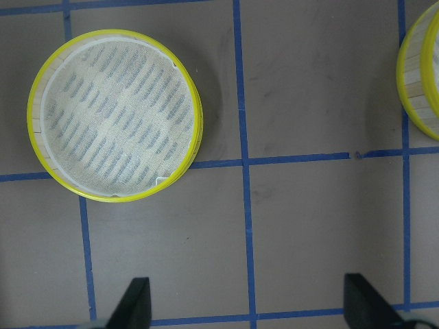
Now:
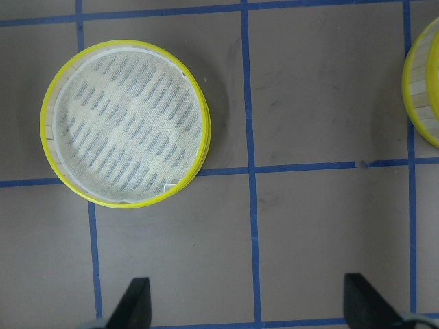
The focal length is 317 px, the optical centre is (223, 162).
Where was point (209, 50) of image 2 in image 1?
[200, 39]
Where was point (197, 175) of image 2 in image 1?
[190, 168]
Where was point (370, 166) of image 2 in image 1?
[364, 157]
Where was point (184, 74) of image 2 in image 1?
[174, 64]
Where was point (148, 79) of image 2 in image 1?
[138, 69]
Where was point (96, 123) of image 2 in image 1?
[85, 116]
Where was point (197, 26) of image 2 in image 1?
[187, 15]
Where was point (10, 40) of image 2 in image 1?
out of view
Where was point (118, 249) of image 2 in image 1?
[110, 244]
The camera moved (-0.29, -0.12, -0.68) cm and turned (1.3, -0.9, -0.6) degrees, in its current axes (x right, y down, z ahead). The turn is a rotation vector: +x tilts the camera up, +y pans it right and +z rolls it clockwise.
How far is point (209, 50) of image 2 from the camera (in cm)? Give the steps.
In image 1: (200, 39)
Lens distortion: small
Corrected for the turn = (200, 39) rotated by (-1.3, 0.9, 0.6) degrees = (206, 47)
Disparity in x = 206 - 209 = -3 px, too small to triangulate
Depth: about 46.4 cm
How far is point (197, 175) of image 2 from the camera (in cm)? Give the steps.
In image 1: (190, 168)
Lens distortion: small
Corrected for the turn = (190, 168) rotated by (-1.3, 0.9, 0.6) degrees = (195, 175)
Disparity in x = 195 - 197 = -2 px, too small to triangulate
Depth: about 47.4 cm
